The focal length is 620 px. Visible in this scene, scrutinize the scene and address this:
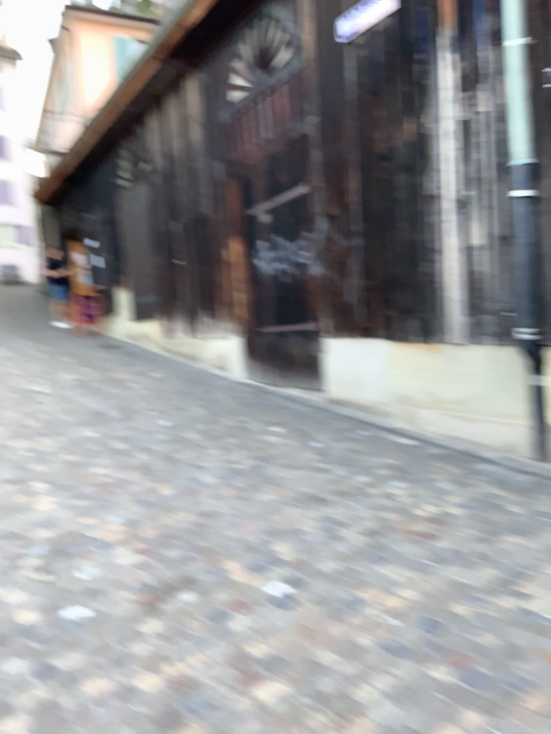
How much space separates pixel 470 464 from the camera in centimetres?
428

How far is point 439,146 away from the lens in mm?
4691

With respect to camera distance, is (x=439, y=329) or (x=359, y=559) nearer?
(x=359, y=559)

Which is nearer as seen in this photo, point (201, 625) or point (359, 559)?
point (201, 625)

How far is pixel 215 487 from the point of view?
4.01 metres

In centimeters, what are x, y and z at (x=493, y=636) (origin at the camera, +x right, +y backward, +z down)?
(81, -229, 103)

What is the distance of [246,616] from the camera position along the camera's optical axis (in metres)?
2.49

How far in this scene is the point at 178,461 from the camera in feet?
15.0

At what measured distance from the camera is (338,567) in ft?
9.39

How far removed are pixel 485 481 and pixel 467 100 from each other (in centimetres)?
267

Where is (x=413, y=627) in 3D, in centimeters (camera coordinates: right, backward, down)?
(53, -236, 103)

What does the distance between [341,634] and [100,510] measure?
1.85m

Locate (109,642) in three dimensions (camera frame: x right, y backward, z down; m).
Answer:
(-0.63, -2.35, 1.08)

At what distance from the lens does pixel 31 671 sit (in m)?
2.18

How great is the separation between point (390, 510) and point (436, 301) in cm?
195

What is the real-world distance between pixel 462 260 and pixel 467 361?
75cm

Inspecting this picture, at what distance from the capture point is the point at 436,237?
4.79 metres

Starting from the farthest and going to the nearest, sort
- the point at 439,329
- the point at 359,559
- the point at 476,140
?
1. the point at 439,329
2. the point at 476,140
3. the point at 359,559

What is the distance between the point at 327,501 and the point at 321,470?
0.61 meters

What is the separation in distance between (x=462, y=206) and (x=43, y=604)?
3.73 metres

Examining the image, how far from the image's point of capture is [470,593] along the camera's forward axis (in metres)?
2.59

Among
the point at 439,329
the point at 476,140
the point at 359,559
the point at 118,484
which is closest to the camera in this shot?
the point at 359,559
